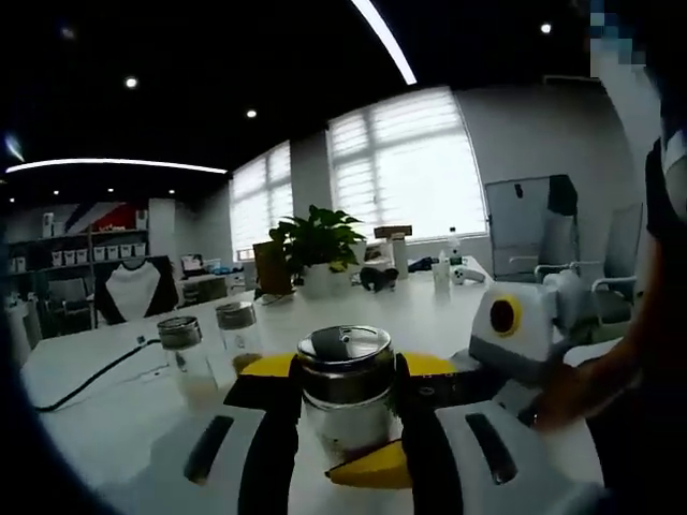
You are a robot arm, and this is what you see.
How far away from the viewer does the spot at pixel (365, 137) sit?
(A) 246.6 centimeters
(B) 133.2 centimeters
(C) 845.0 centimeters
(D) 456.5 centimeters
A
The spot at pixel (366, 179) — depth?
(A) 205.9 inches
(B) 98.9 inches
B
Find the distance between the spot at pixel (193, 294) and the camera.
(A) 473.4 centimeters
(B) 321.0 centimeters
B
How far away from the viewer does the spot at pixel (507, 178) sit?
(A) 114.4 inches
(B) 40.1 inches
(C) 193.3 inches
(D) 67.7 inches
D
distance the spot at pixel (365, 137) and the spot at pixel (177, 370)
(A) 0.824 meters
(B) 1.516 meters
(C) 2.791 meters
C
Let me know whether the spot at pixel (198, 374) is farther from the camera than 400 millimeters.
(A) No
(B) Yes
A
